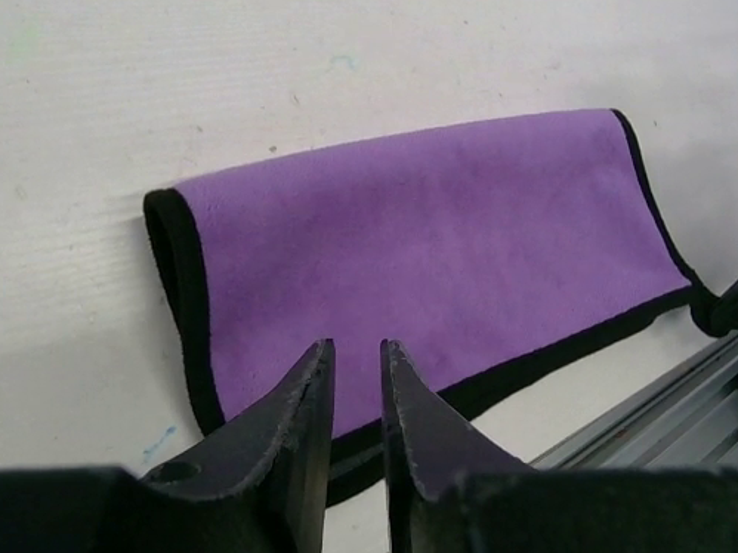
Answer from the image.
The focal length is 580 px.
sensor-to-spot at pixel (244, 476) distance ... 0.07 m
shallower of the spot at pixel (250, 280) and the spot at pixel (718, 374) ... The spot at pixel (250, 280)
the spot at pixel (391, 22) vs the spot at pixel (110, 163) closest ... The spot at pixel (110, 163)
